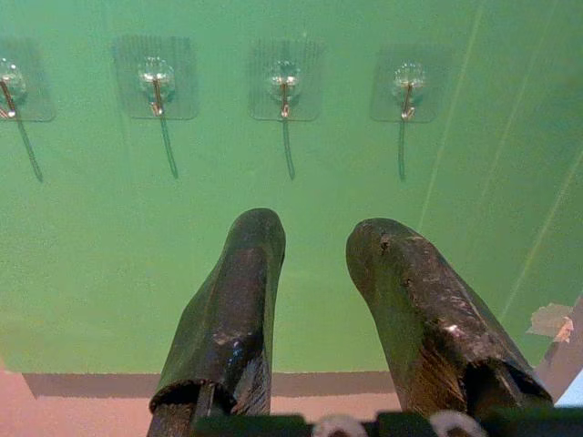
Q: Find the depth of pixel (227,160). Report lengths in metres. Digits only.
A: 0.291
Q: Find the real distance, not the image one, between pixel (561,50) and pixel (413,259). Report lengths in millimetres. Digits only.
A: 293
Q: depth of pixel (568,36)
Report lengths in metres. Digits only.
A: 0.265
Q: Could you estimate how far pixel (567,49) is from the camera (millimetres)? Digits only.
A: 269
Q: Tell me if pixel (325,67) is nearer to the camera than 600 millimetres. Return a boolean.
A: True
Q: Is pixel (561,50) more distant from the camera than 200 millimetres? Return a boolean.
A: True
